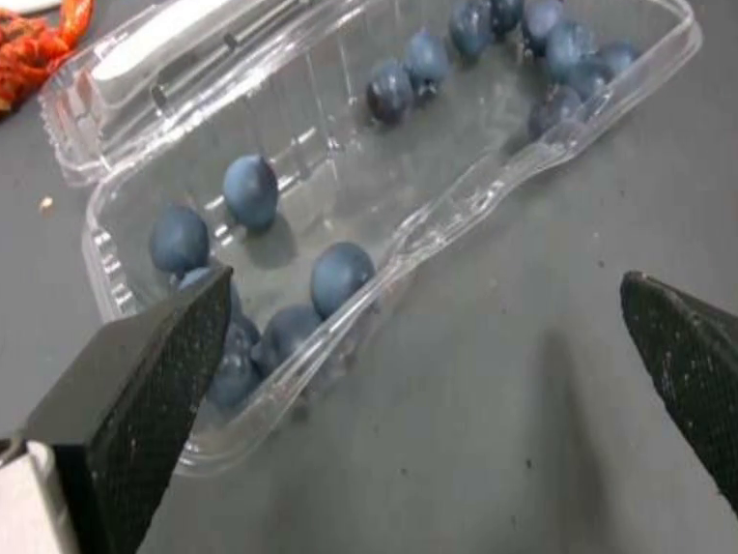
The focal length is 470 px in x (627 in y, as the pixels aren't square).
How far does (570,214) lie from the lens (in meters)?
0.162

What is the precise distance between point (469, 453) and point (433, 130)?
0.100 metres

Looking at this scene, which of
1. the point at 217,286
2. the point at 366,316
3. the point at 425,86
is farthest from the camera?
the point at 425,86

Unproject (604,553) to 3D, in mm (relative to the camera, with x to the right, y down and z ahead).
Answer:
(58, 51, 113)

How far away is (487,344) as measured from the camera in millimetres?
142

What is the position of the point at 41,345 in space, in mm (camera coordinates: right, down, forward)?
(-108, 17, 158)

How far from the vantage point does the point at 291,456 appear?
0.132 meters

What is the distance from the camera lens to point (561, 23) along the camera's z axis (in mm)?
184

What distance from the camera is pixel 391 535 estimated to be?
120 millimetres

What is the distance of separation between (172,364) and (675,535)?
0.400 ft

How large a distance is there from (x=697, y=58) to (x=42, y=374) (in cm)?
26.7

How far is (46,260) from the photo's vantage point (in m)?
0.175

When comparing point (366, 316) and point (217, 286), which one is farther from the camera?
point (366, 316)

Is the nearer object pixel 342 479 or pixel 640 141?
pixel 342 479

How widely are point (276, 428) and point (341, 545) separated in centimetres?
3.1

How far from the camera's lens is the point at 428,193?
17.1 centimetres

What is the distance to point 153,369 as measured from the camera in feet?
0.286
